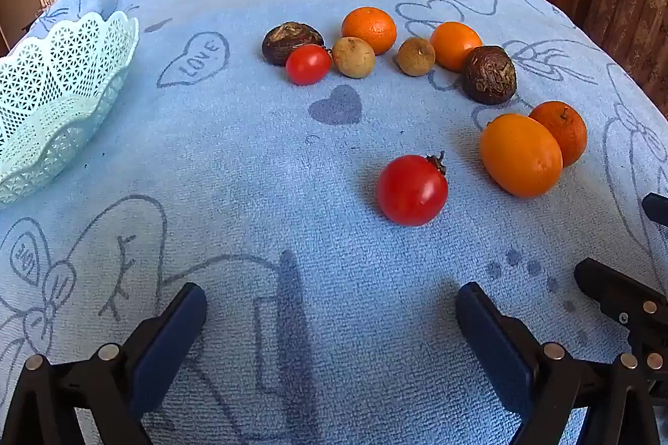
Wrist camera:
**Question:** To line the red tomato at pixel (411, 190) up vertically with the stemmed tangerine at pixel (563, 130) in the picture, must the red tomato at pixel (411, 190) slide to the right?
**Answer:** yes

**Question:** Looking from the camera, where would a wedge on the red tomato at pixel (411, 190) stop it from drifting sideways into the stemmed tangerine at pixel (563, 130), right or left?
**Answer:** right

